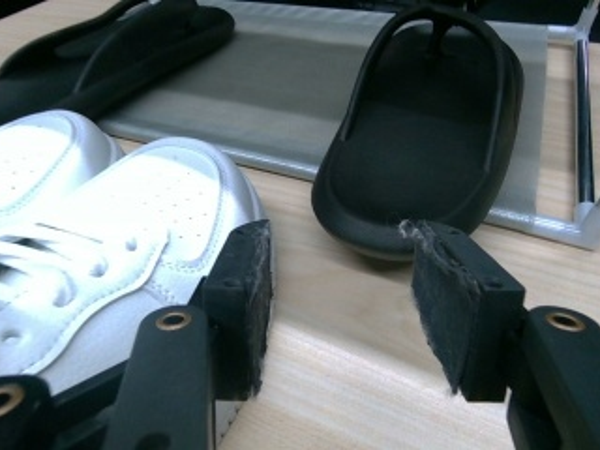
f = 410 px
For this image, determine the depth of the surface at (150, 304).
approximately 134 millimetres
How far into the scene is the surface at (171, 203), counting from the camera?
approximately 172 millimetres
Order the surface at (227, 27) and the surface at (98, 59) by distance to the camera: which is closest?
the surface at (98, 59)
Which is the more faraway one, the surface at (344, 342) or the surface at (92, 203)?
the surface at (344, 342)
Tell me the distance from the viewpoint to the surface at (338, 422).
approximately 164 millimetres
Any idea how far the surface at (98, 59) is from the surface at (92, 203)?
approximately 188 millimetres
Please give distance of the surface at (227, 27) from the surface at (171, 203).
approximately 314 millimetres
